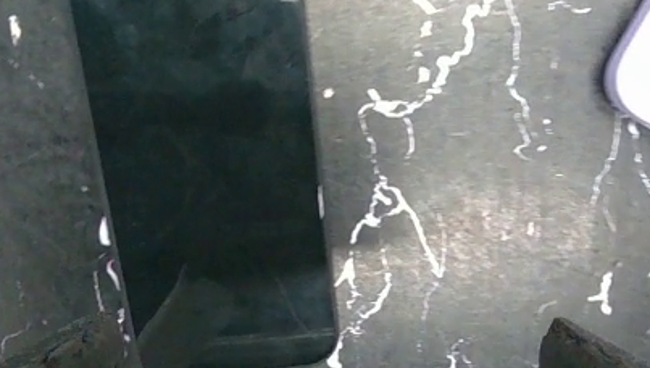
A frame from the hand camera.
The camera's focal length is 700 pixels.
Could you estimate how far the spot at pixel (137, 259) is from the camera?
Depth: 23.0 cm.
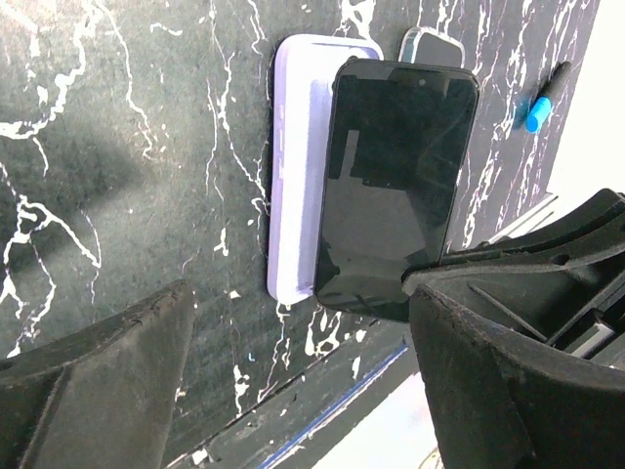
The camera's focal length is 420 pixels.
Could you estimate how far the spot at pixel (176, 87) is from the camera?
Depth: 17.4 cm.
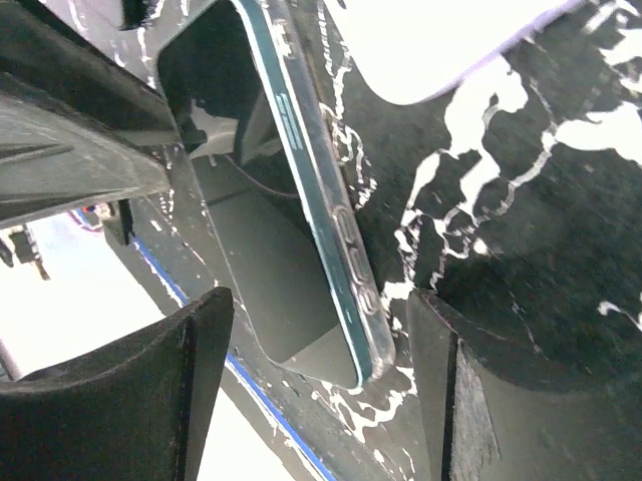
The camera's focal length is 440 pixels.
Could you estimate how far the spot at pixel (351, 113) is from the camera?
Depth: 13.9 cm.
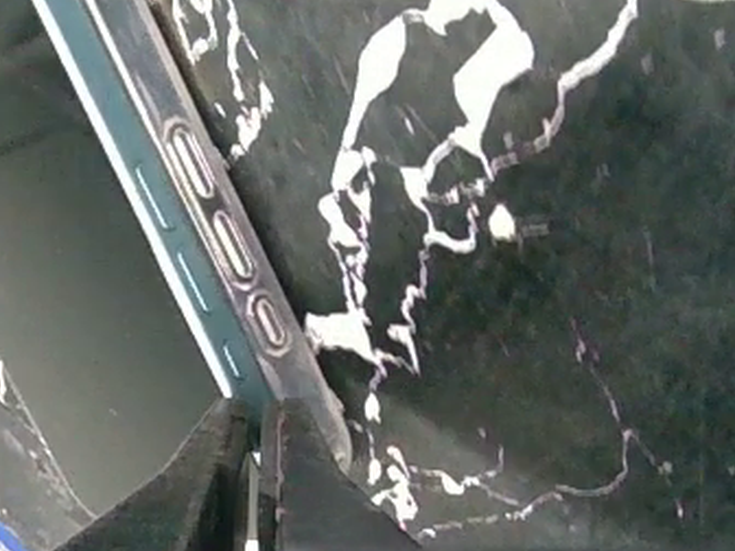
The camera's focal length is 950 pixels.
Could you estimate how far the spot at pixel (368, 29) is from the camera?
Depth: 12.7 cm.
